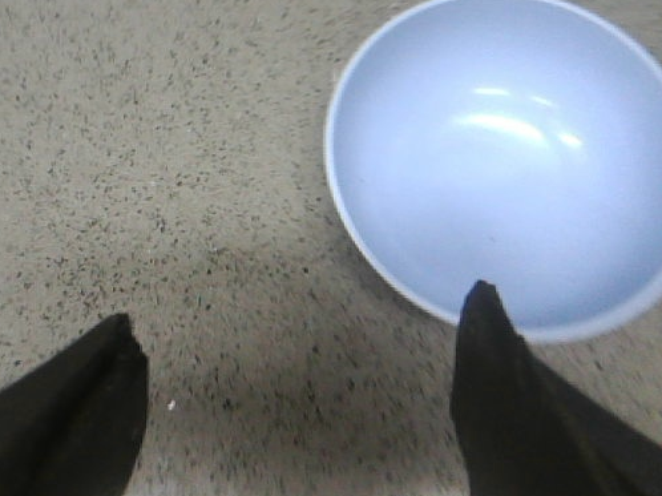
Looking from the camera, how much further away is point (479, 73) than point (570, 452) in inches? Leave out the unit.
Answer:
7.8
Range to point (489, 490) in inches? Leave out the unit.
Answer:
4.0
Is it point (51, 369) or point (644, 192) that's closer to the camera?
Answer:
point (51, 369)
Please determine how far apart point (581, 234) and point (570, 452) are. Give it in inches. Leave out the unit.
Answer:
8.2
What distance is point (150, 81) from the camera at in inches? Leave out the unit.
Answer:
11.9
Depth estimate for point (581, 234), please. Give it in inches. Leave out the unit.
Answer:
10.8
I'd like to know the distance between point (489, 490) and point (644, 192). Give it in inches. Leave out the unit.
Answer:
7.5
